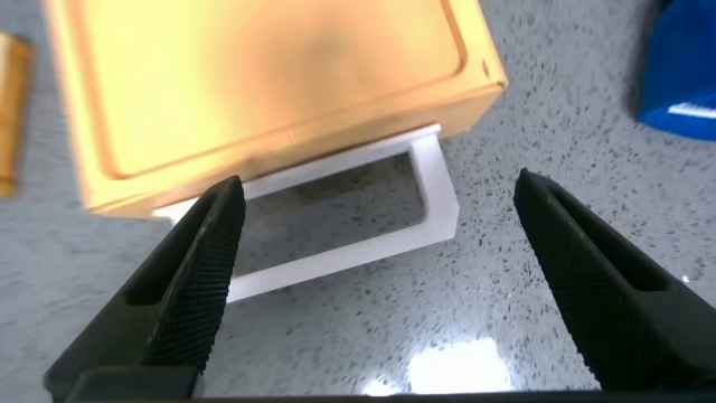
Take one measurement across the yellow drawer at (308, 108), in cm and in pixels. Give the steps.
Physical size ≈ 20.4 cm
Endpoints: (65, 108), (487, 108)
Size in the image = 487 − 65 = 422 px
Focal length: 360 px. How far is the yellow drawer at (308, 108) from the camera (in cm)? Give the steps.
Depth = focal length × physical size / size in the image = 360 × 20.4 / 422 = 17.4 cm
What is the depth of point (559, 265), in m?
0.095
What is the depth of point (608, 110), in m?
0.223
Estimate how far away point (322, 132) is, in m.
0.159
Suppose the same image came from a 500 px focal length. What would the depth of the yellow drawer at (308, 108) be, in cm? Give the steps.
Depth = focal length × physical size / size in the image = 500 × 20.4 / 422 = 24.2 cm
